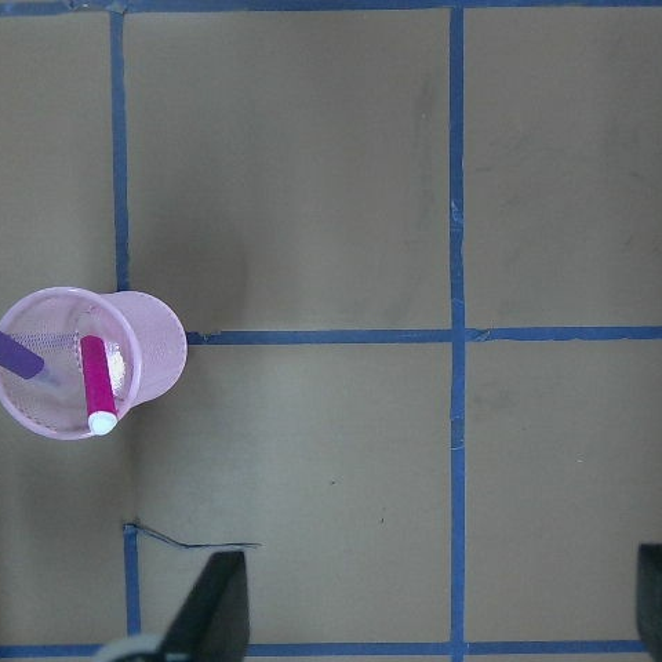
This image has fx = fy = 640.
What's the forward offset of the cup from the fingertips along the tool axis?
10.7 inches
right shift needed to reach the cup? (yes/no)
no
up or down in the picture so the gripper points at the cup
up
